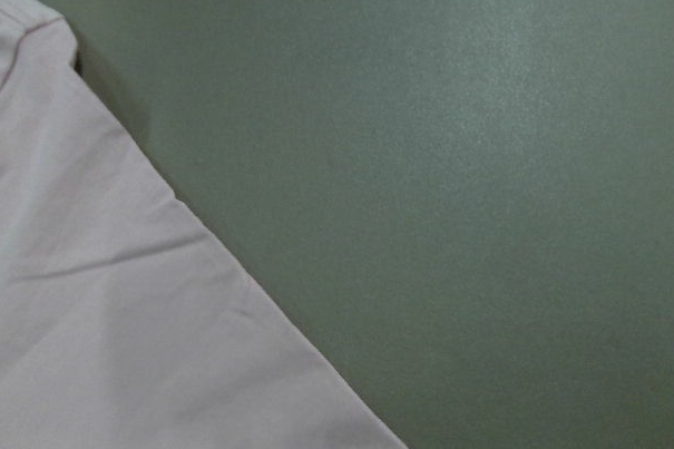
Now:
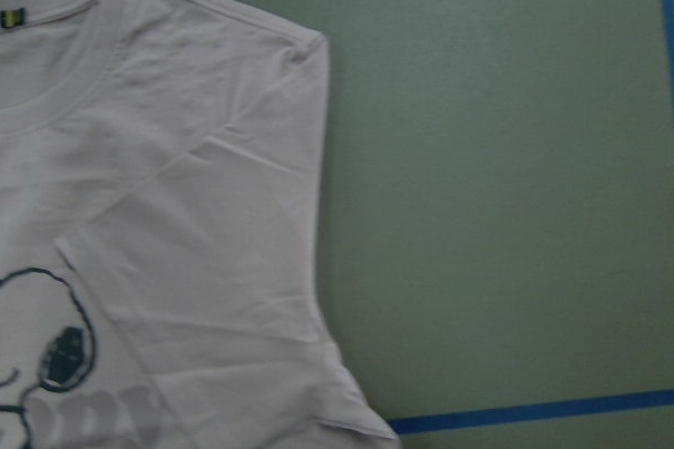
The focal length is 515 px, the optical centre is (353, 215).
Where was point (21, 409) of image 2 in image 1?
out of view
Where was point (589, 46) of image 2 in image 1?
[559, 101]
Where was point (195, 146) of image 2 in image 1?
out of view
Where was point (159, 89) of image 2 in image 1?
out of view
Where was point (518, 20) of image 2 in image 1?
[430, 38]
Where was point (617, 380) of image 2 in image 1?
out of view
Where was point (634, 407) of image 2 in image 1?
out of view
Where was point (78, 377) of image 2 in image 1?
out of view
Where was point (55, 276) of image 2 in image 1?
out of view
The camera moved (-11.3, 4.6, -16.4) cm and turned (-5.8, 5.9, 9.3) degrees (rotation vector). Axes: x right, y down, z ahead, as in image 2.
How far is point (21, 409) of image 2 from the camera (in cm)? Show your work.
Same point in image 1: out of view, so can't triangulate
Estimated depth: about 31.2 cm
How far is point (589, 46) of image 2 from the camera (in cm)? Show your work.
Same point in image 1: (559, 101)
Lens distortion: small
Without the rotation = (559, 101) rotated by (5.8, -5.9, -9.3) degrees = (480, 22)
Disparity in x = 480 - 589 = -109 px
Pixels from centre = 480 - 353 = 127 px
Depth = (focal length * move right - pixels from centre * move ahead) / disparity = (515 * (-11.3) - 127 * (-16.4)) / (-109) = (-5819.5 - (-2082.8)) / (-109) = -3736.7 / (-109) = 34.3 cm
